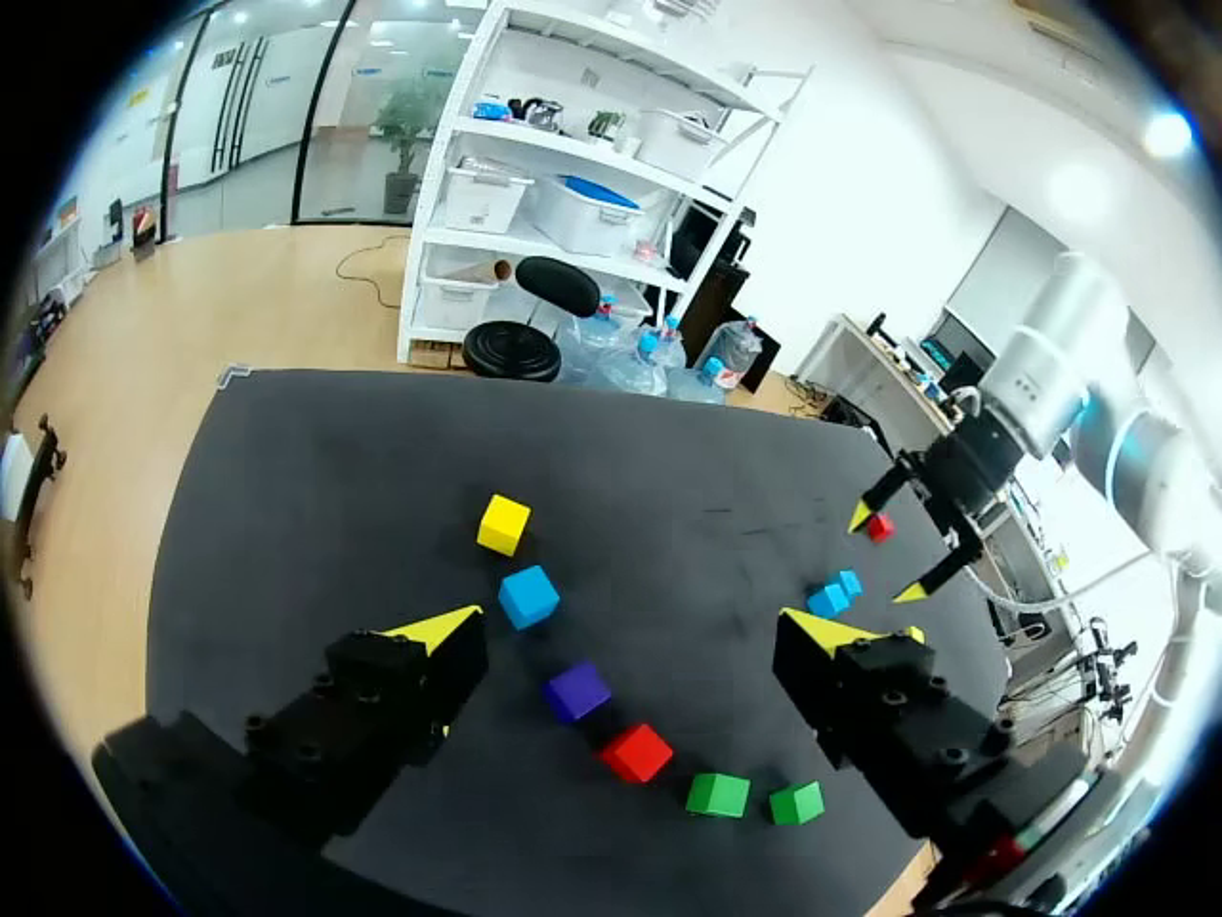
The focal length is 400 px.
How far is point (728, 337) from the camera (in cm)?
199.0
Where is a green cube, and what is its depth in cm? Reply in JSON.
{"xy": [718, 793], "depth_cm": 19.6}
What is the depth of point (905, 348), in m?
2.56
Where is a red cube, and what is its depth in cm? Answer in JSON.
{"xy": [638, 753], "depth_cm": 20.2}
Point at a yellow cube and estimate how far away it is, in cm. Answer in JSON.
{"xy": [503, 524], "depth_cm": 27.6}
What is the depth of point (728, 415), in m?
0.58
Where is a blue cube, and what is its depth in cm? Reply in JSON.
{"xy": [527, 597], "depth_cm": 24.7}
